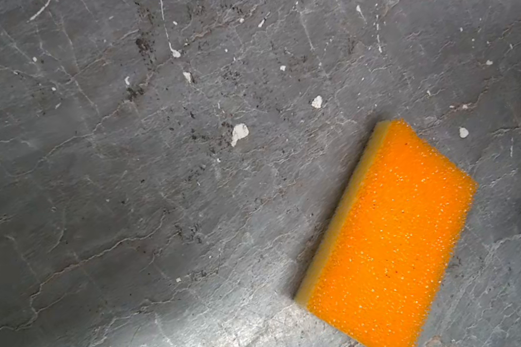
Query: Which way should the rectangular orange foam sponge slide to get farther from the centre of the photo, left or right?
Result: right
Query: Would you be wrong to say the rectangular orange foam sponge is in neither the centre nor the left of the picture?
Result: no
